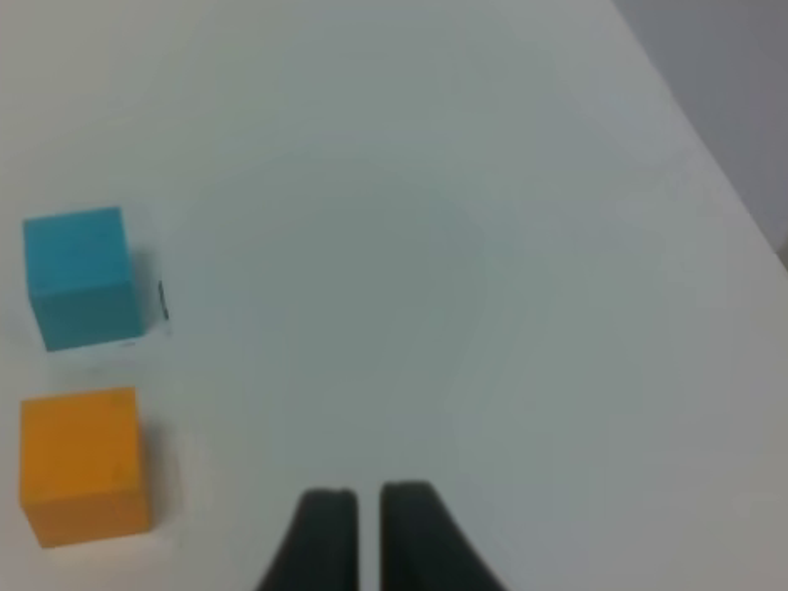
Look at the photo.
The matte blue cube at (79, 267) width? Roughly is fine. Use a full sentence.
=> From the image, the width of the matte blue cube at (79, 267) is estimated at 4 cm.
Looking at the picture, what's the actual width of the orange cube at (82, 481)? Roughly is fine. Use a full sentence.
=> The breadth of the orange cube at (82, 481) is about 4 cm.
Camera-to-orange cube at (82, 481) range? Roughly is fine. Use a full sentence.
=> From the lens, the orange cube at (82, 481) is about 35 cm away.
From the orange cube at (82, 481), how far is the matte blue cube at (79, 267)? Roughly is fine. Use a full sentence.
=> The vector from the orange cube at (82, 481) to the matte blue cube at (79, 267) has a length of 9 cm.
